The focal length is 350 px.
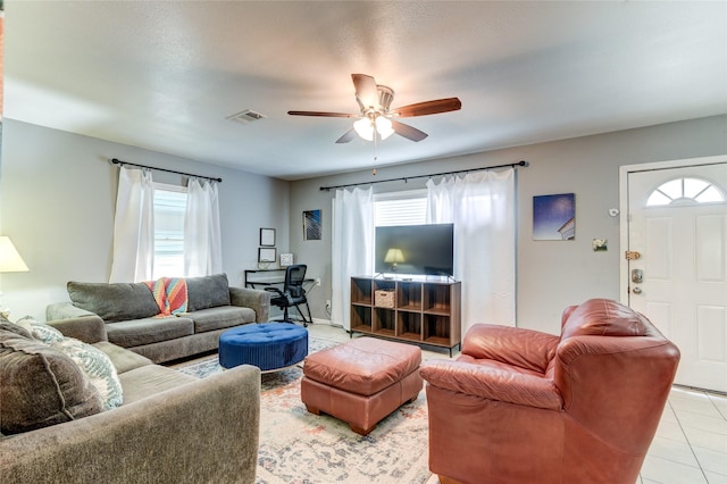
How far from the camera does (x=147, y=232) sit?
164 inches

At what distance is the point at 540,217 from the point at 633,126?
3.78 ft

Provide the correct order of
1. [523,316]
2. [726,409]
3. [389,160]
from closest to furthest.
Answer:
[726,409] → [523,316] → [389,160]

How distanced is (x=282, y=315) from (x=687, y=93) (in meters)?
5.43

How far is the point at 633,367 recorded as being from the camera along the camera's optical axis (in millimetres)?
1442

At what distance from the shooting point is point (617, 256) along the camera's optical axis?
3445 millimetres

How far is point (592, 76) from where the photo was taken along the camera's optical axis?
2.44 m

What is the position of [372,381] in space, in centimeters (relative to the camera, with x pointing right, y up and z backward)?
(5, -89, -227)

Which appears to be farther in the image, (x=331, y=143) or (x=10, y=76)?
(x=331, y=143)

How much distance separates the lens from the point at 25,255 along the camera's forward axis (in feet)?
11.1

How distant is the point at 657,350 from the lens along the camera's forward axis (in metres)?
1.43

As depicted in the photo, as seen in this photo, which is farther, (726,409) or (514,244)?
(514,244)

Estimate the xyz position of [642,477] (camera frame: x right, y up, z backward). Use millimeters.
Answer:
(1543, -1304, -1955)

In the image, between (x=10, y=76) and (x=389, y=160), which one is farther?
(x=389, y=160)

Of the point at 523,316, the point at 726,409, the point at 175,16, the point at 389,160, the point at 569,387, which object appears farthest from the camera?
the point at 389,160

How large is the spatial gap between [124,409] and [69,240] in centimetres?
332

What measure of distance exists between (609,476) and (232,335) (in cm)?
272

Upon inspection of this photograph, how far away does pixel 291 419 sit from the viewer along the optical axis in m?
2.52

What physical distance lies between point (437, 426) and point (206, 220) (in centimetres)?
402

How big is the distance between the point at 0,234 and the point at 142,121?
5.35 feet

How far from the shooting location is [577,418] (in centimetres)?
154

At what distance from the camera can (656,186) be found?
328cm

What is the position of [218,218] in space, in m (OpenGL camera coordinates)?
(-2.02, 0.32, -4.92)
